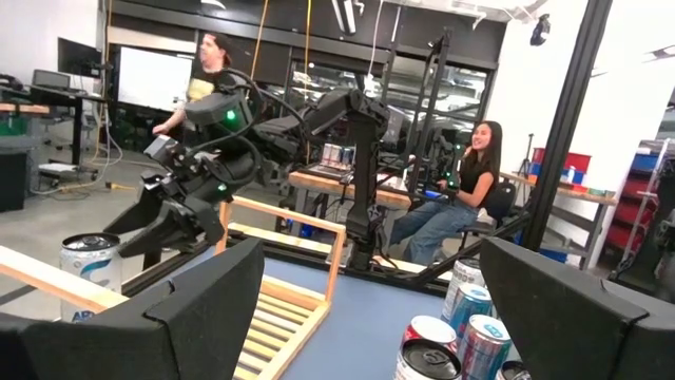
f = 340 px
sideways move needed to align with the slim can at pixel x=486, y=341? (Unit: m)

Taken left-right from the claw, the slim can at pixel x=486, y=341 is located 0.162 meters right.

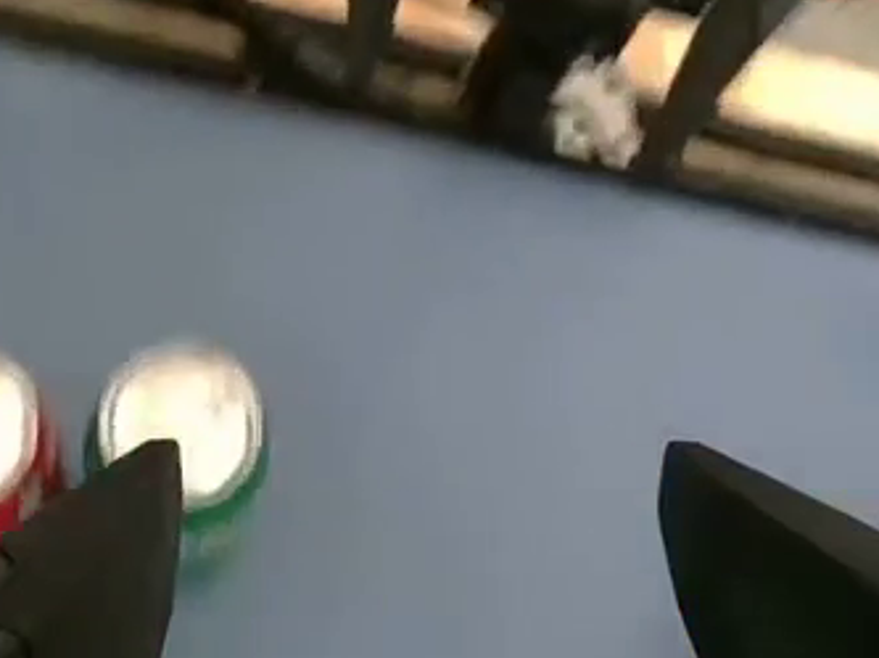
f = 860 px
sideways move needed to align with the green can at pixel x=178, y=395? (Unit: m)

Taken left-right from the claw, the green can at pixel x=178, y=395 is located 0.066 meters left.

